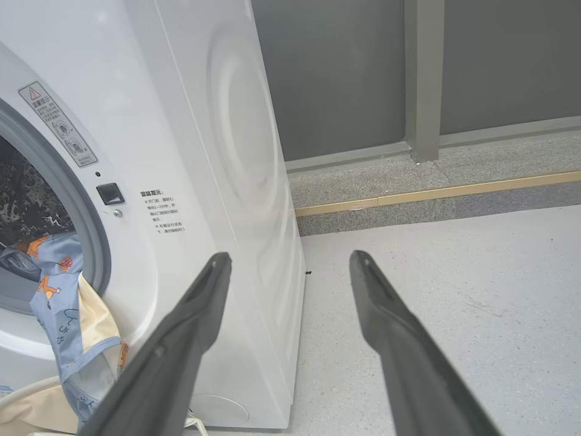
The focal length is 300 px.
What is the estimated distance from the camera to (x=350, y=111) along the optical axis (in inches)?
43.12

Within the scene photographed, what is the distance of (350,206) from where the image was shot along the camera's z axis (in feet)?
3.292

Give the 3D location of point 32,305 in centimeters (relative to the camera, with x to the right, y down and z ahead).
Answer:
(-34.7, 11.8, 38.8)

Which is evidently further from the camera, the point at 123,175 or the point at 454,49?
the point at 454,49

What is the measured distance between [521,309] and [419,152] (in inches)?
24.58

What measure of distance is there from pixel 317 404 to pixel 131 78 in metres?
0.600

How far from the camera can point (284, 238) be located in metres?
0.634

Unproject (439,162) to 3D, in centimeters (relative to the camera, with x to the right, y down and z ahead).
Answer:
(54.3, -20.2, 107.8)

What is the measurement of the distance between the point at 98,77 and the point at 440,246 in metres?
0.914

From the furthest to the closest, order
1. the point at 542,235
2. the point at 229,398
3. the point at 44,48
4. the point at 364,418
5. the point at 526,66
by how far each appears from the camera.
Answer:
the point at 526,66, the point at 542,235, the point at 364,418, the point at 229,398, the point at 44,48

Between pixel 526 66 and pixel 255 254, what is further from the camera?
pixel 526 66

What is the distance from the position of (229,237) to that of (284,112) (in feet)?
2.870

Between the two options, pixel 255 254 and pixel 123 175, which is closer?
pixel 123 175

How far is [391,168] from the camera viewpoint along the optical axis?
1107 millimetres

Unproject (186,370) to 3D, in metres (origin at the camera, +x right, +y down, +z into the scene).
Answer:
(-0.025, 0.037, 0.071)

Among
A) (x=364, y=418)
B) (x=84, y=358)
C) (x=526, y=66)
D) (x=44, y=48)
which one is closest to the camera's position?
(x=44, y=48)

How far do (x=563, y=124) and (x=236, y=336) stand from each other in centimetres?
135.0

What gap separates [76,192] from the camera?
316 mm

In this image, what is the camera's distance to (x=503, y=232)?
89.0 centimetres

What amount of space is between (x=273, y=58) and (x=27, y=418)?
3.642 ft

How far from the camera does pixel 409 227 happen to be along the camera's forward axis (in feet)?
3.284

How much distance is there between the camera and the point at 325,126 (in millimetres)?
1133

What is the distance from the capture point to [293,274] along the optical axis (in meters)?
0.704
